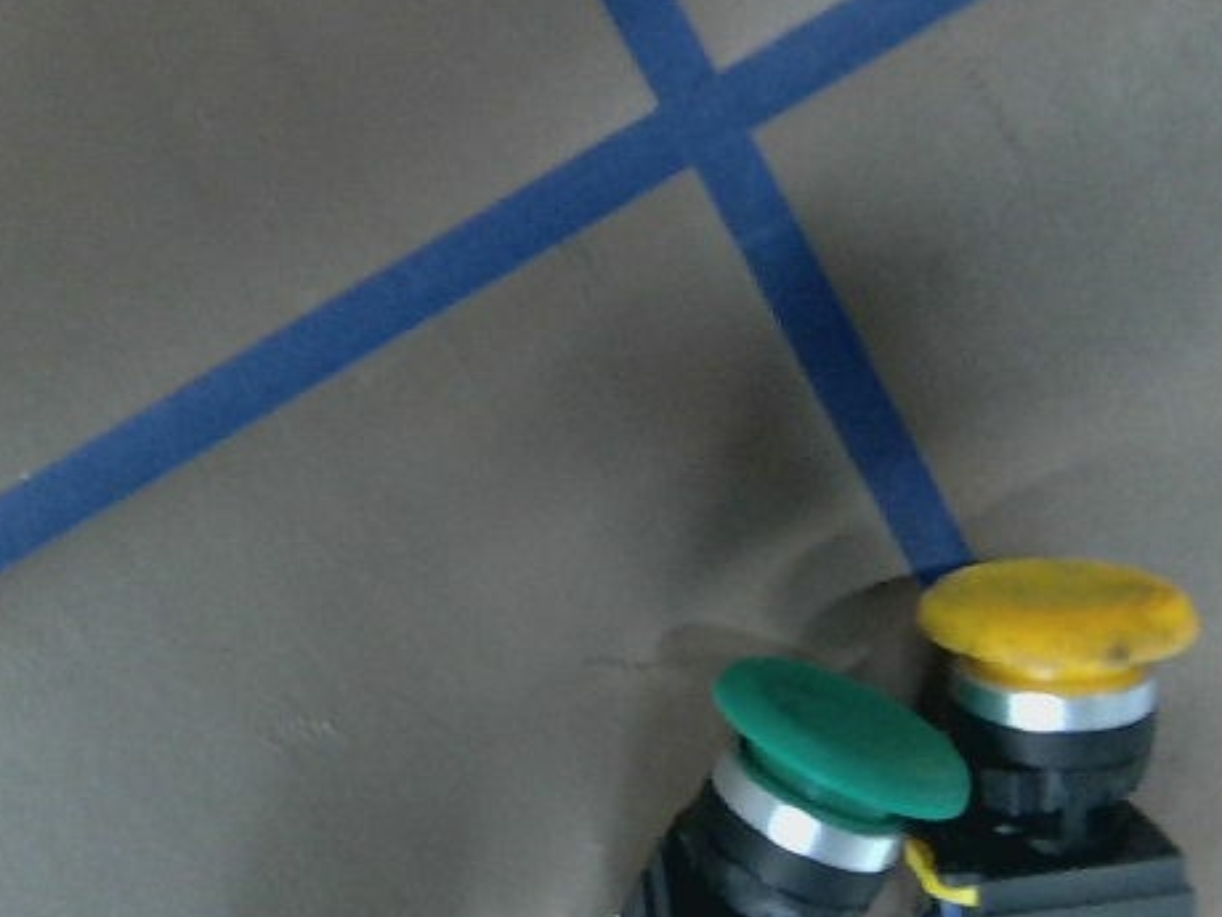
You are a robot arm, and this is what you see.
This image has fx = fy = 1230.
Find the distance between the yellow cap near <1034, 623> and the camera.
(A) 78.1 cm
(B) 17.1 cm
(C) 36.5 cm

B

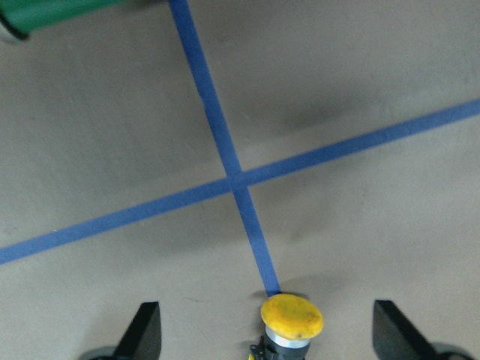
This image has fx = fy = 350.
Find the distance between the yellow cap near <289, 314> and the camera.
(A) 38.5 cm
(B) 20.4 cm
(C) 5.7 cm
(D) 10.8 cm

B

